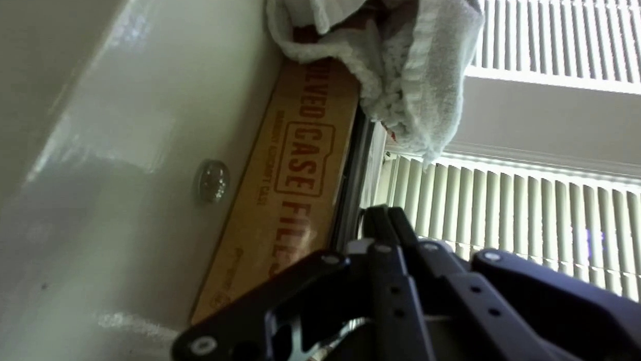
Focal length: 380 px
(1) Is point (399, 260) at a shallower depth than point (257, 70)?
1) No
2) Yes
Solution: 2
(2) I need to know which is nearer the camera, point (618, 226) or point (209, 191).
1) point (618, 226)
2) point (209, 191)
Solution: 2
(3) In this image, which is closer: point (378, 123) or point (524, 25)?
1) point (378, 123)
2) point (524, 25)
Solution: 1
